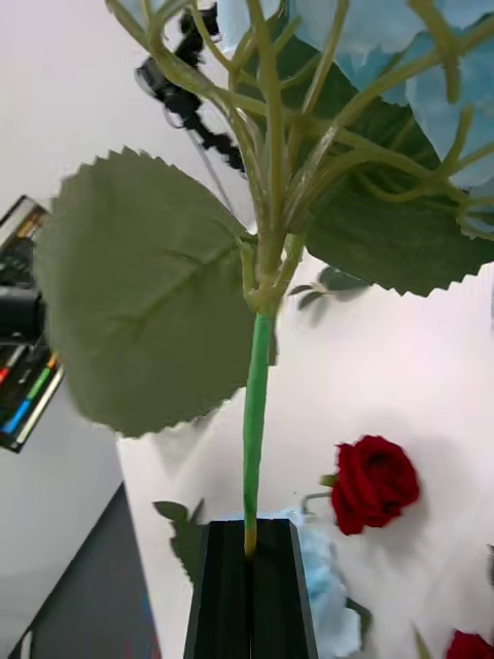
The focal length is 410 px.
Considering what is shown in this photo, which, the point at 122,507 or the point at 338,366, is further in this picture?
the point at 122,507

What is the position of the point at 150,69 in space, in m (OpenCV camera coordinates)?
(-0.207, -0.597, 0.914)

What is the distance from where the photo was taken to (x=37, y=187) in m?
2.01

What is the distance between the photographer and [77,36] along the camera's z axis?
6.245 feet

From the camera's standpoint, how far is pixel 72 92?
6.404ft

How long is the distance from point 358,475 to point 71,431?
2.34 meters

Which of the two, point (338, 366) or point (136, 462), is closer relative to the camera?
point (338, 366)

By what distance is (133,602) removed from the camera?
6.296 ft

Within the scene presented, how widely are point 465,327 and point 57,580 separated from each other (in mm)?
2993

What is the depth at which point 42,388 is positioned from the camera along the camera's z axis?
78.90 inches

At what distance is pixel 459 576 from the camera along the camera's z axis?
12.57 inches

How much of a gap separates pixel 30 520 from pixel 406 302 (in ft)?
8.65

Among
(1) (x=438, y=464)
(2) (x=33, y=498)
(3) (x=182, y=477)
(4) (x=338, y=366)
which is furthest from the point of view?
(2) (x=33, y=498)

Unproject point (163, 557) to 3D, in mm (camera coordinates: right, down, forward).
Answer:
(-126, 364, 644)

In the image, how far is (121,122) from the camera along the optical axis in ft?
6.86

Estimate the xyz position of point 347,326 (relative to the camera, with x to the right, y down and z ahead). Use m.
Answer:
(0.153, -0.006, 0.587)

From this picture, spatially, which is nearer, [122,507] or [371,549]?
[371,549]

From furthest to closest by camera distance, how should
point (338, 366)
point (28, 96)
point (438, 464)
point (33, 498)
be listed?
point (33, 498) > point (28, 96) > point (338, 366) > point (438, 464)

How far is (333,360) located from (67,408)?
7.003 feet

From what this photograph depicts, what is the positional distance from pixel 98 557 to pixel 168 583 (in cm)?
220.8

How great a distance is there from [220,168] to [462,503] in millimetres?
2336

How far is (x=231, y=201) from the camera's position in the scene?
247.7 centimetres

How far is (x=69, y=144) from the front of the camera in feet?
6.61
